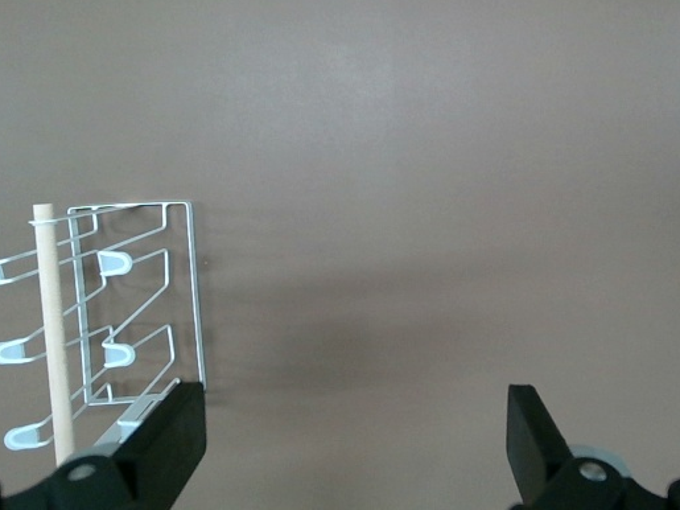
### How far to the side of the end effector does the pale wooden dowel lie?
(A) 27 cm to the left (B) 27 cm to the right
A

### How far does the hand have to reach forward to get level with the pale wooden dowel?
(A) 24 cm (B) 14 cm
A

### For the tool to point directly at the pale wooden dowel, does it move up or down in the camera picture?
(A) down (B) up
B

